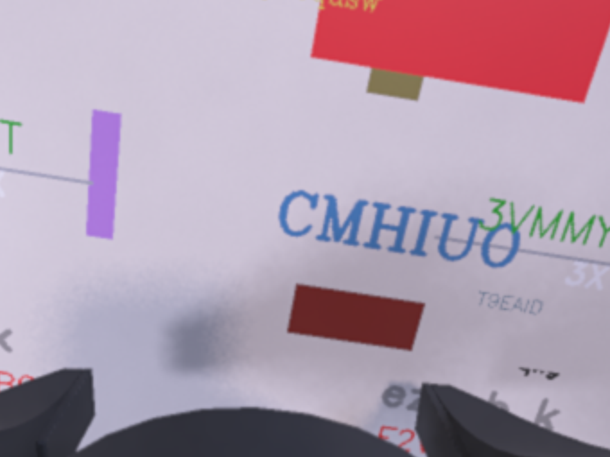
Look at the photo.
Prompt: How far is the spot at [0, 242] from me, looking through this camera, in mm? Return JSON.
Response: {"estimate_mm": 114}

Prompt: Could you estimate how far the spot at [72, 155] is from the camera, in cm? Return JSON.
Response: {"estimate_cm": 11.1}

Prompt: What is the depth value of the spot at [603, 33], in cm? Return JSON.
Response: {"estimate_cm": 11.3}

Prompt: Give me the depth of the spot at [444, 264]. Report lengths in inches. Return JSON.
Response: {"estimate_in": 4.9}

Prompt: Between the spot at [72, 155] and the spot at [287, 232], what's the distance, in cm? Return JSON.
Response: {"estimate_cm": 5.1}

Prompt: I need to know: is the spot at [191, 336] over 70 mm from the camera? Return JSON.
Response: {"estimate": true}

